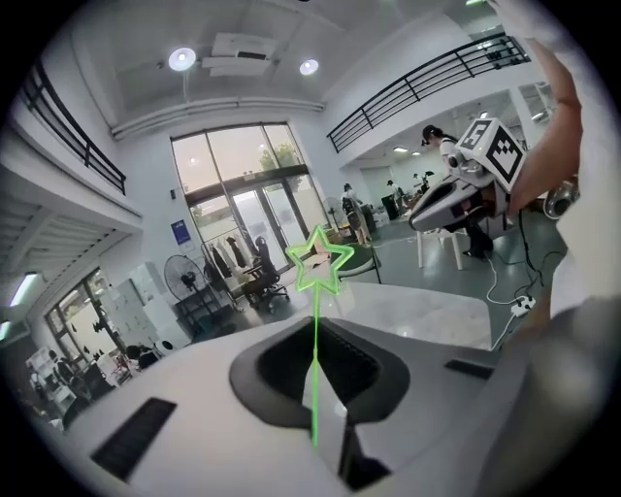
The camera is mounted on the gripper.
distance from camera to point column 391, row 167: 5.7 m
point-to-point distance point column 278, row 261–point column 238, row 130: 4.0 m
depth reading for point column 238, row 130: 3.3 m
camera depth of point column 194, row 191: 2.7 m
camera proximity point column 355, row 267 vs point column 278, row 261: point column 355, row 267
point column 336, row 145 camera depth: 4.6 m
point column 419, row 135 depth from viewpoint: 3.2 m
